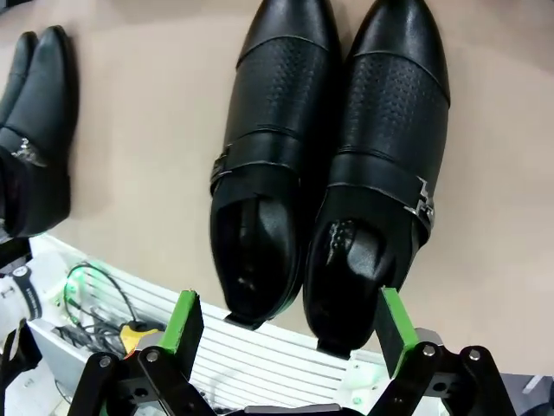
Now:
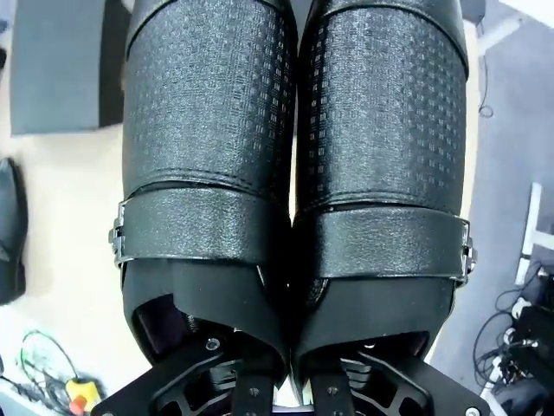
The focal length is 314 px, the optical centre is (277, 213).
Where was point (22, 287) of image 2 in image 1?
[65, 206]
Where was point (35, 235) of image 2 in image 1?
[89, 128]
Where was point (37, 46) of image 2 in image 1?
out of view
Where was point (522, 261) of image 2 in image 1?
out of view
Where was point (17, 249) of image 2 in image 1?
[60, 150]
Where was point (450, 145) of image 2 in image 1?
moved
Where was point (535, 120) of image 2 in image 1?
out of view
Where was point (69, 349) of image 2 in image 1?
[127, 286]
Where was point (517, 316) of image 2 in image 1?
out of view
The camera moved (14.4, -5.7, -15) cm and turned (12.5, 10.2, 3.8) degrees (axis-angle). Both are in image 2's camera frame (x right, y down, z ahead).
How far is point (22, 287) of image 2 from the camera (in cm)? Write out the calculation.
In image 1: (65, 206)
Lens distortion: too large to triangulate
Depth: about 45.1 cm
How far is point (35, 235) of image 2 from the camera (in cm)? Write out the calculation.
In image 1: (89, 128)
Lens distortion: too large to triangulate
Depth: about 44.5 cm
